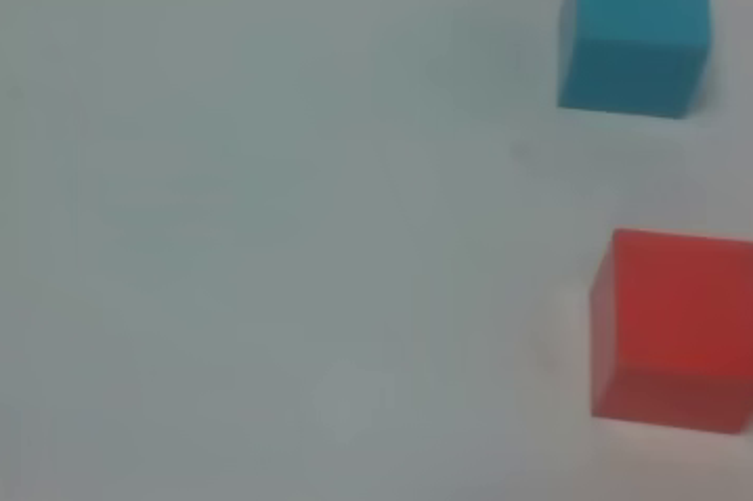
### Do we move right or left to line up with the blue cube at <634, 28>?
right

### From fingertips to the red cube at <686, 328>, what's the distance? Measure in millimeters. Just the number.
247

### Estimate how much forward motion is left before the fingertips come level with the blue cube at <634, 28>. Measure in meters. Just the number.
0.271

